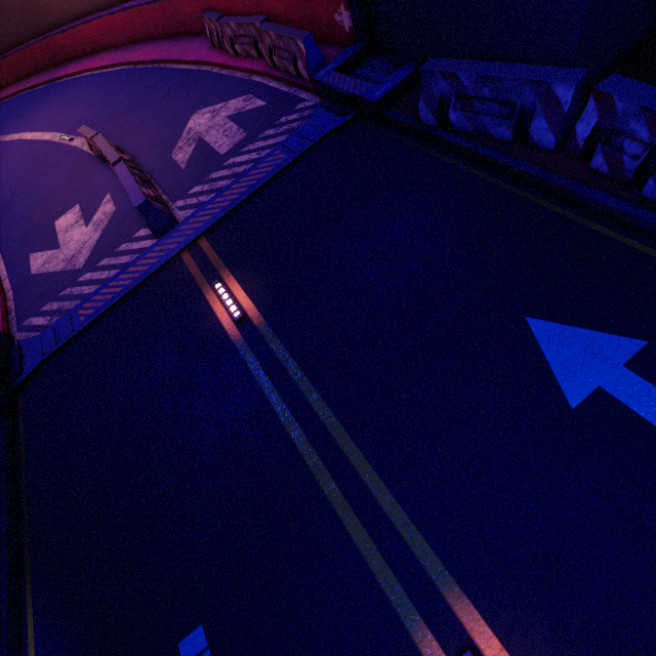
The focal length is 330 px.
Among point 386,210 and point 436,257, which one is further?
point 386,210

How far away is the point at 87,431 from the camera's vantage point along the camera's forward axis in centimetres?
582

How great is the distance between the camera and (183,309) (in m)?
6.44

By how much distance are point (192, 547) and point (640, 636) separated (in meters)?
4.65

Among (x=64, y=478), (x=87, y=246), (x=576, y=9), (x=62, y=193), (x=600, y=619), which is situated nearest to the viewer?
(x=600, y=619)

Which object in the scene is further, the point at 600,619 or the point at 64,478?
the point at 64,478

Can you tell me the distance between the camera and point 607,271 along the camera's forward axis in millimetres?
4141

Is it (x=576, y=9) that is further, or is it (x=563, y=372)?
(x=576, y=9)

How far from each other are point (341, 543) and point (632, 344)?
3988 millimetres

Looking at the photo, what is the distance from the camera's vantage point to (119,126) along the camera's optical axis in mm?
12195

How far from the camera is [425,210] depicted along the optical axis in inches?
219

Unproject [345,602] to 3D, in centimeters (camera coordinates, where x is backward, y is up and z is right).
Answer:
(-349, -292, 19)

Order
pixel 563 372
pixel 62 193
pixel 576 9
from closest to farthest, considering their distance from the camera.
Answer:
pixel 563 372
pixel 576 9
pixel 62 193

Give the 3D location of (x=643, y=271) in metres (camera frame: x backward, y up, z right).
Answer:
(-4.00, 0.69, 3.85)

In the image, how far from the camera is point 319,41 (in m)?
9.55

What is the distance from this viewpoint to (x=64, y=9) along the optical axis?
17.2m

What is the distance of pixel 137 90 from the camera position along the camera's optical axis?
1336 centimetres

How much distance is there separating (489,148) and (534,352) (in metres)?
3.60

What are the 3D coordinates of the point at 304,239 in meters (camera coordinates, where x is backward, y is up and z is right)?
(-6.21, 1.68, -0.44)

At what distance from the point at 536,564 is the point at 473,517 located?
0.63 meters

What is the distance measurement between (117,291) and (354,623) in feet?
24.4

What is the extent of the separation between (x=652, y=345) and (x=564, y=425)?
134 centimetres

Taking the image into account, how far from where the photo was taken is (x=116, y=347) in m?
6.58
